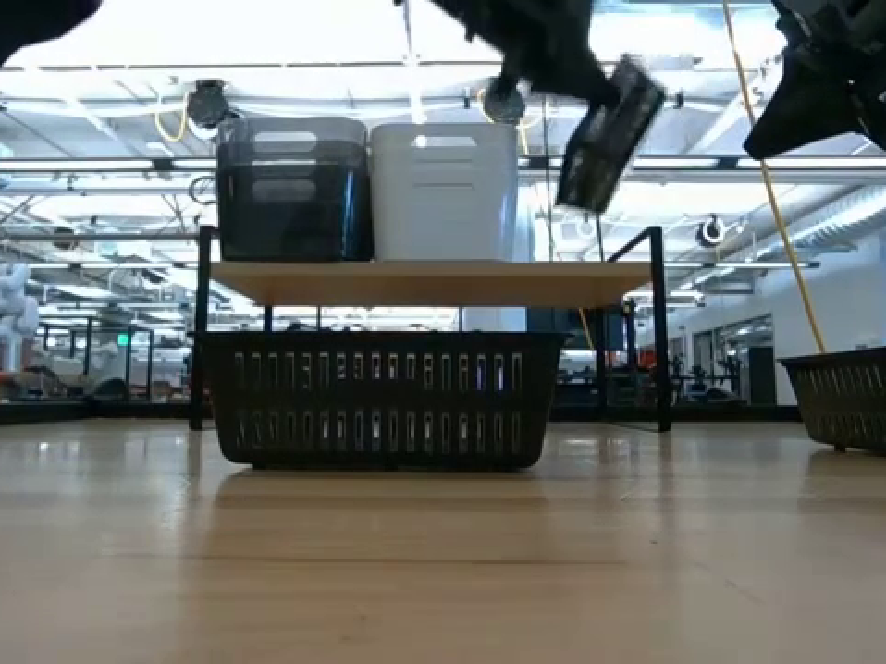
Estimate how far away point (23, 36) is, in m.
0.434
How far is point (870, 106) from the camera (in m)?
0.489
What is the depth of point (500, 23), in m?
0.497
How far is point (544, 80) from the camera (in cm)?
53.4
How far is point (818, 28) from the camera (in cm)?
41.0
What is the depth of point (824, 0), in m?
0.401
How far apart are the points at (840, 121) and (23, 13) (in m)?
0.611
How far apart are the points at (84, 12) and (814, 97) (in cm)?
56.0
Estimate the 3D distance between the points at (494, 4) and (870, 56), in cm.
28.2
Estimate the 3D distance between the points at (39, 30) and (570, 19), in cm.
38.7
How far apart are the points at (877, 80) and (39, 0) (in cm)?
62.1
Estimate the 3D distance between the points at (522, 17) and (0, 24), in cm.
37.9
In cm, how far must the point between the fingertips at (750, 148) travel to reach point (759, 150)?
0.7
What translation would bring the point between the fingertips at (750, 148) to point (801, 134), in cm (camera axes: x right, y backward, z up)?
3.1, 2.2, 0.5
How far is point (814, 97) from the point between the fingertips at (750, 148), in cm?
6.1
